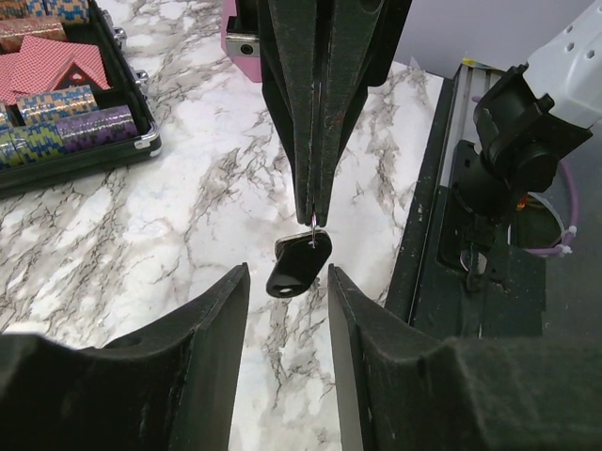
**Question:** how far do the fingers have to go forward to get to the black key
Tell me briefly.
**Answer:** Approx. 0.5 inches.

